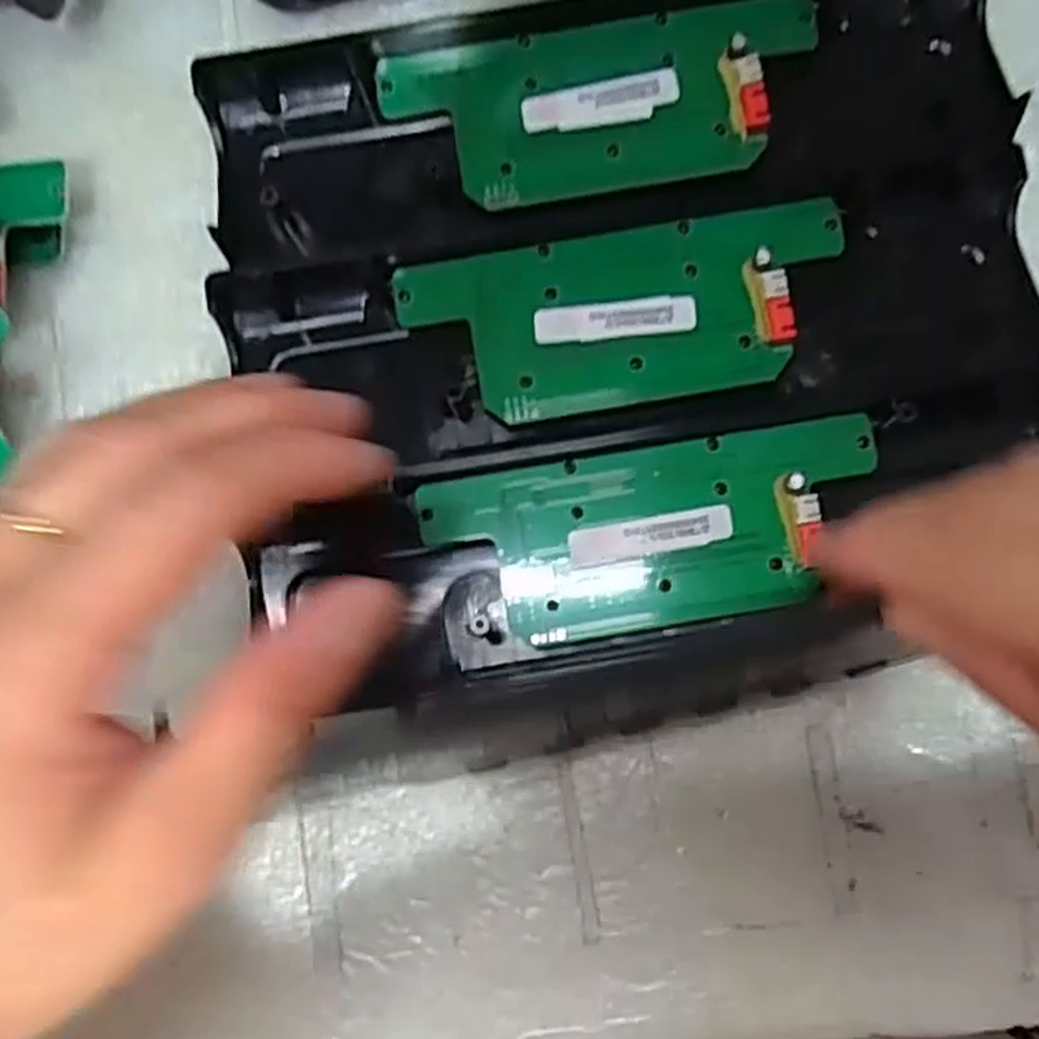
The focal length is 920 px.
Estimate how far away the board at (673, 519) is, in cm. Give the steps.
Opposite edges: (420, 534), (878, 459)
Physical size ≈ 13.8 cm
Size in pixels = √((878 − 420)² + (534 − 459)²) = 464 px
Distance from the camera = focal length × physical size ÷ size in pixels = 920 × 13.8 ÷ 464 = 27.4 cm
